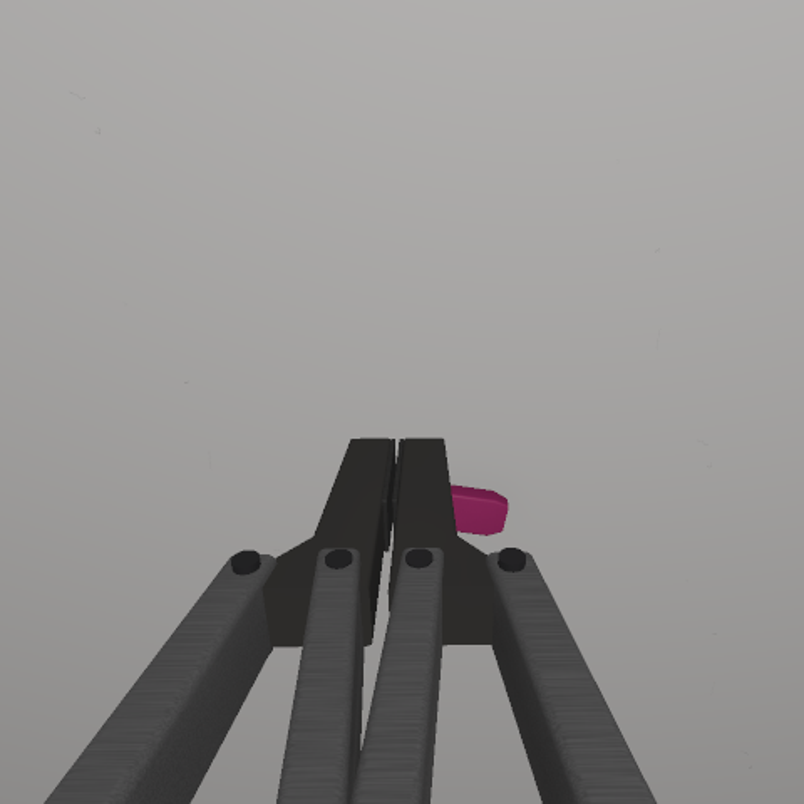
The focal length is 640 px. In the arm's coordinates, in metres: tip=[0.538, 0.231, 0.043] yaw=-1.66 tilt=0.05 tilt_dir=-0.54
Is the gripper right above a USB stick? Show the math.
USB stick: at (478, 510)
Spot straight below the gripper: (407, 350)
Gap right in the image ≈ 0.027 m
Gap up in the image ≈ -0.064 m
Image right, in the arm's axes = (cos(yaw), sin(yaw)) = (cos(-1.66), sin(-1.66)) = (-0.089, -0.996)
Image up, in the arm's axes = (-sin(yaw), cos(yaw)) = (0.996, -0.089)
Move = gap right * image right + gap up * image up = 0.027 * (-0.089, -0.996) + (-0.064) * (0.996, -0.089) = (-0.066, -0.021) m
Goal = tip + move = (0.538, 0.231) + (-0.066, -0.021) = (0.472, 0.210) m
Distance to move = sqrt((-0.066)^2 + (-0.021)^2) = 0.069 m
Lined up (within 0.02 m)? 0.069 >= 0.02, so no
